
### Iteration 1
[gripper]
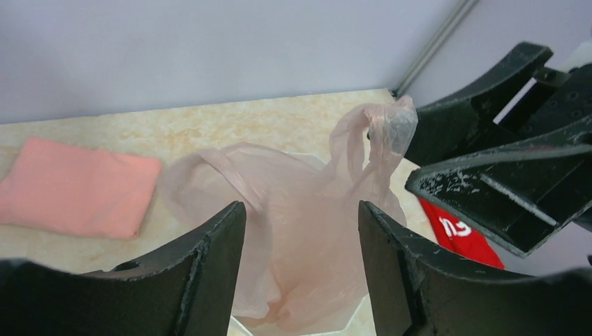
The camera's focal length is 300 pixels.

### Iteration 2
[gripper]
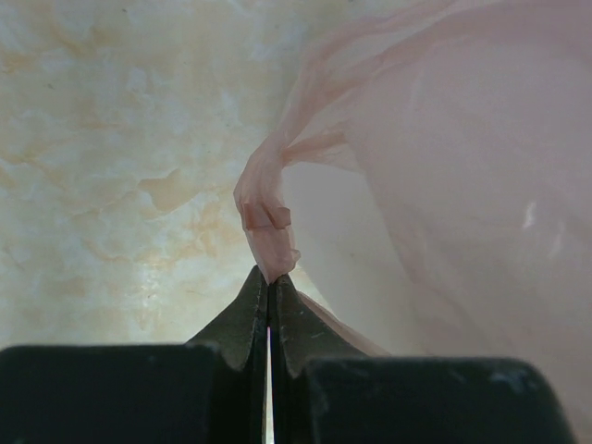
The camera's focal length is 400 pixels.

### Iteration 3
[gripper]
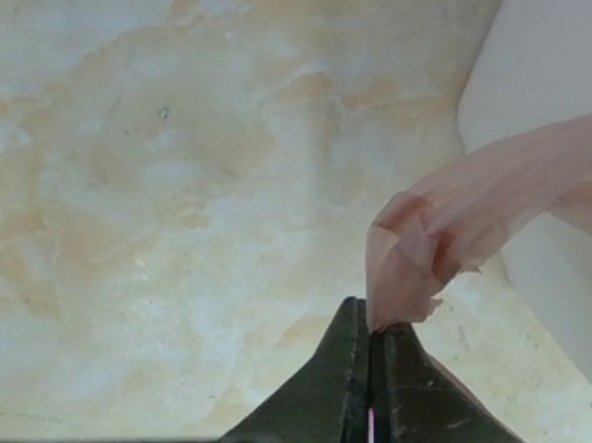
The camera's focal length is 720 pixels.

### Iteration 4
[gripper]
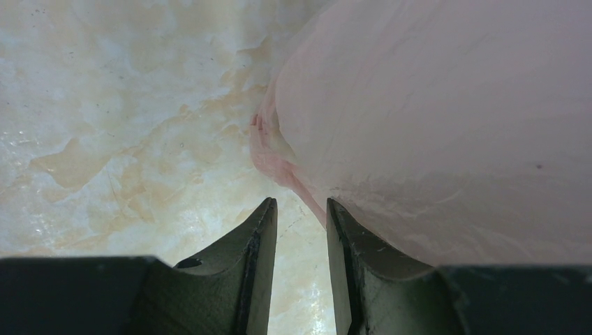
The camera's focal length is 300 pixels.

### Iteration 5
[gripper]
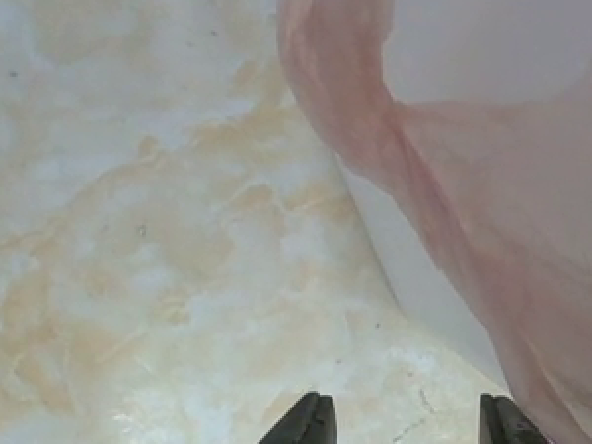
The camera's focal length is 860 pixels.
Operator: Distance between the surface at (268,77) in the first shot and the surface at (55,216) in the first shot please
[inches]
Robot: 20.6 in.
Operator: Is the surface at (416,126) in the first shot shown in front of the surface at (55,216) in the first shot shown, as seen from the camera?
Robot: Yes.
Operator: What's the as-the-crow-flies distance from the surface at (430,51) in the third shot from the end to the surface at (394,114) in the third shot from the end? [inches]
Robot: 0.8 in.
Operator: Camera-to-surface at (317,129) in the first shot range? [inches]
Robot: 32.3 in.
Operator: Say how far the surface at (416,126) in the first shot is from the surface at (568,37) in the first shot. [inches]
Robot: 27.2 in.
